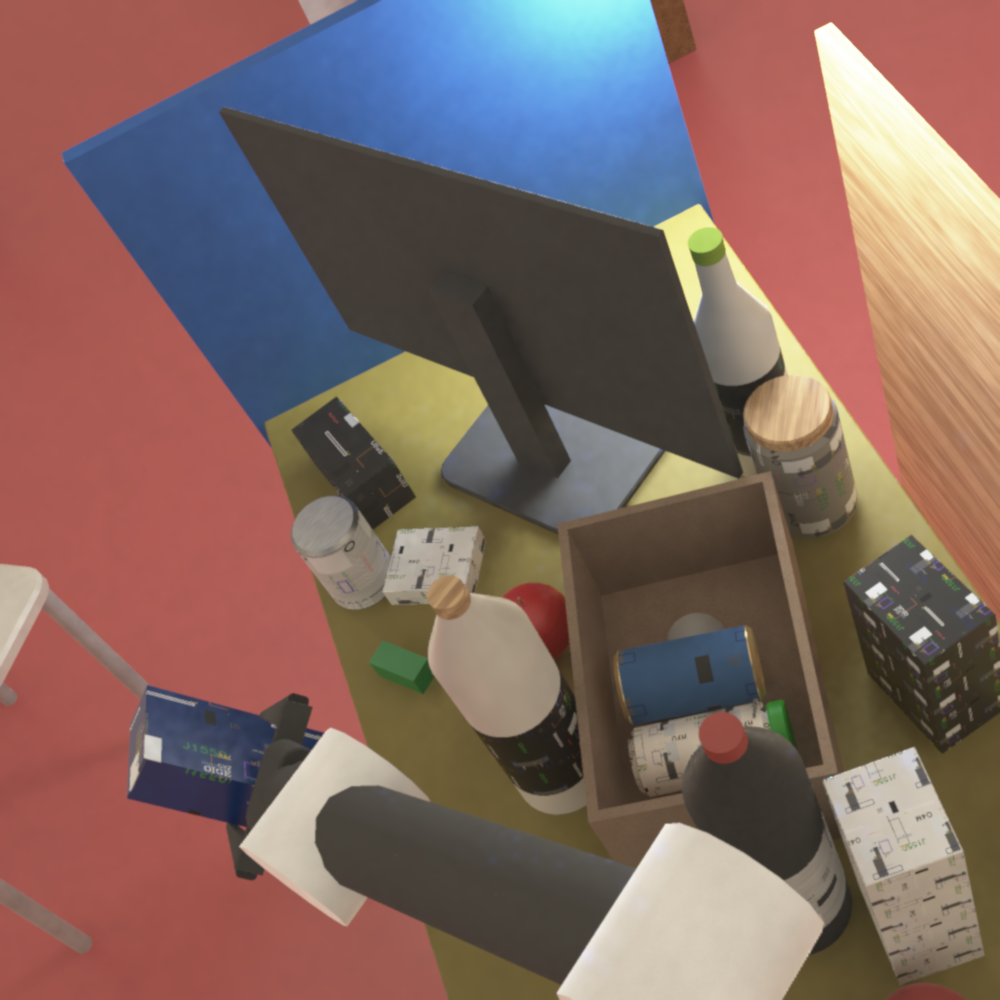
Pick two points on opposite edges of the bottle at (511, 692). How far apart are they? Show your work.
Physical size ≈ 8.4 cm
Opposite edges: (468, 721), (555, 663)
Size in the image = sqrt((555 - 468)^2 + (721 - 663)^2) = 105 px
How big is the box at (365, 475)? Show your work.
Physical size ≈ 14.6 cm
Opposite edges: (314, 413), (395, 512)
Size in the image = sqrt((395 - 314)^2 + (512 - 413)^2) = 128 px
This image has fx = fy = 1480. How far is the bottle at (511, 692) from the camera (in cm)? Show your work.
Distance from the camera = focal length * physical size / size in the image = 1480 * 8.4 / 105 = 118.4 cm
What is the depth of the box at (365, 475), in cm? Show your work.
Distance from the camera = focal length * physical size / size in the image = 1480 * 14.6 / 128 = 168.8 cm
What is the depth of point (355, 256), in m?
1.48
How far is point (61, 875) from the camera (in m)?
2.40
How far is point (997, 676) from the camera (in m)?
1.21
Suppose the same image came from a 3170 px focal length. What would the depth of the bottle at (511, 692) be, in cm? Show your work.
Distance from the camera = focal length * physical size / size in the image = 3170 * 8.4 / 105 = 253.6 cm
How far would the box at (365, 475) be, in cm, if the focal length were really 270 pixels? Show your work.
Distance from the camera = focal length * physical size / size in the image = 270 * 14.6 / 128 = 30.8 cm
